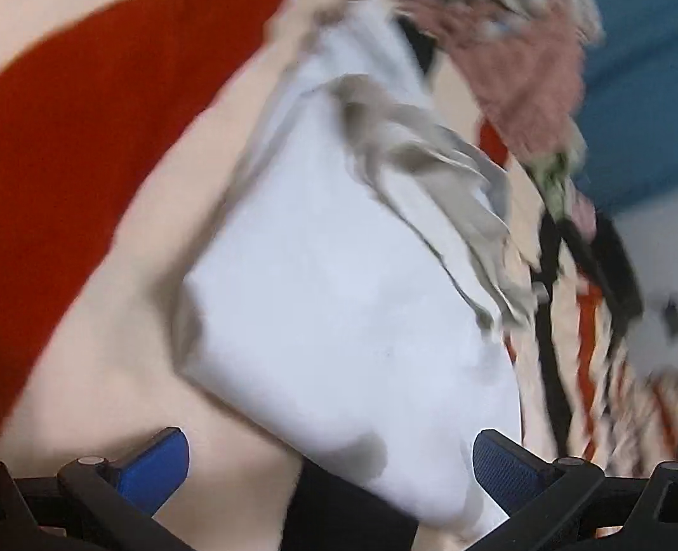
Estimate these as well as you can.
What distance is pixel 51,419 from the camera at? Around 0.114 metres.
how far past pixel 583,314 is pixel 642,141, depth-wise Around 0.923 metres.
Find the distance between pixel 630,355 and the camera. Around 1.623 metres.
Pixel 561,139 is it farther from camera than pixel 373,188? Yes.
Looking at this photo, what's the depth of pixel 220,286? Around 0.163 metres.
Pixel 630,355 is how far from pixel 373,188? Around 1.817 metres.
